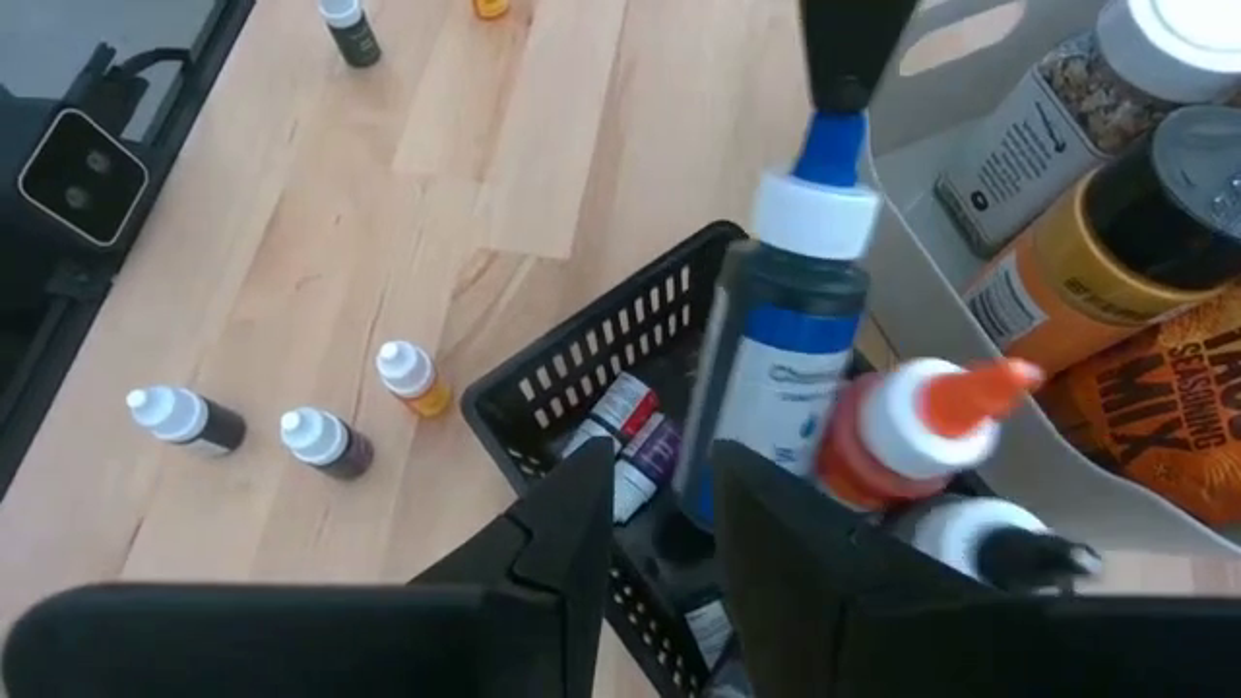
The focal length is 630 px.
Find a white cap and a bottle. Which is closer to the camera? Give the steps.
White cap: at (811, 216), depth ≈ 13.7 cm
Bottle: at (175, 413), depth ≈ 21.3 cm
Comparison: 13.7 < 21.3
Closer: white cap
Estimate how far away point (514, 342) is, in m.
0.26
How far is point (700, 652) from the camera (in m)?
0.21
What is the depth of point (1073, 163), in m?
0.21
